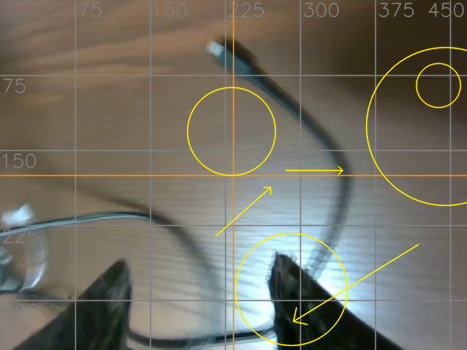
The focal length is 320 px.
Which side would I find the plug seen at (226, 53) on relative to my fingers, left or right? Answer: Right.
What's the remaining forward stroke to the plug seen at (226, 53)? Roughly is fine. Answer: 12 cm.
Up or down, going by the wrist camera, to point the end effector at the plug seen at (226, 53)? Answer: Up.
